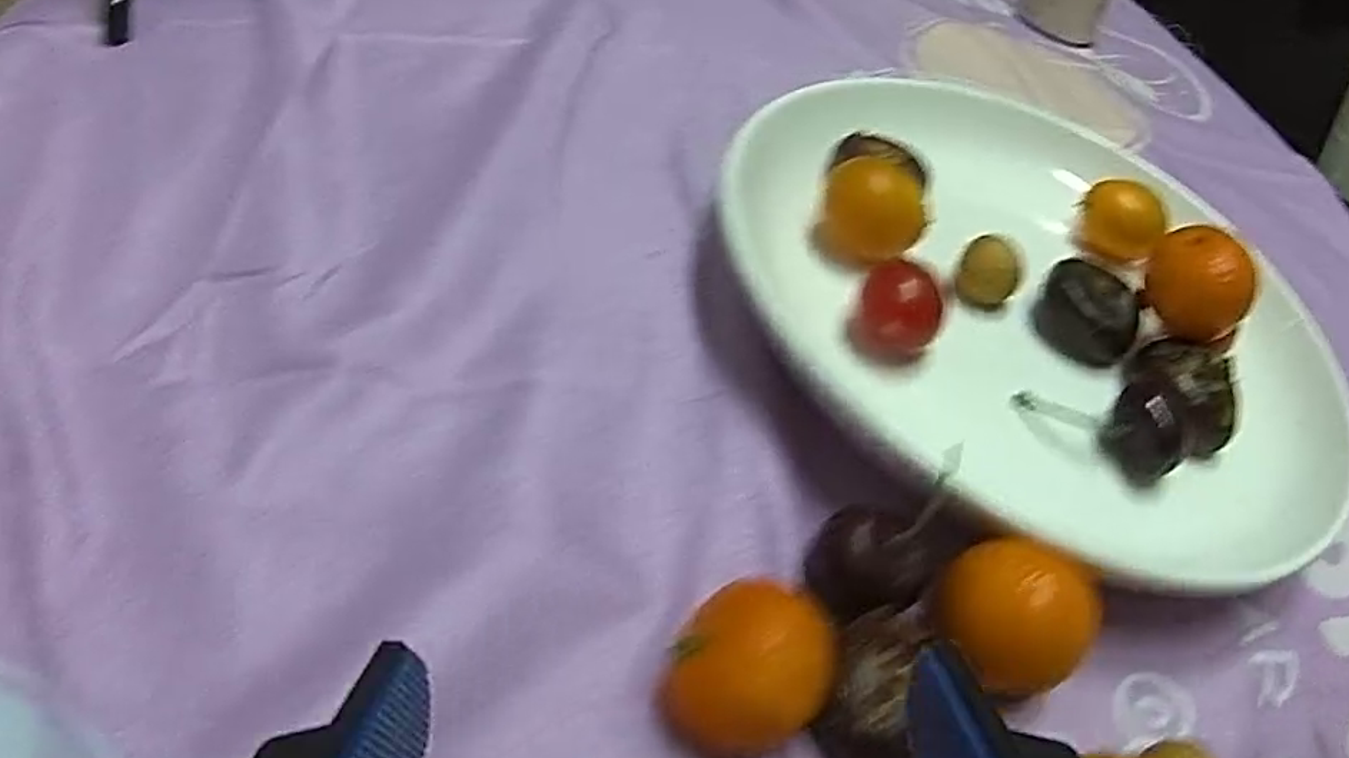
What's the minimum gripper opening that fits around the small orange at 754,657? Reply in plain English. The width of the small orange at 754,657 is 0.039 meters.
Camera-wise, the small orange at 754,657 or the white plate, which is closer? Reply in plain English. Looking at the small orange at 754,657 and the white plate, the camera sits closer to the small orange.
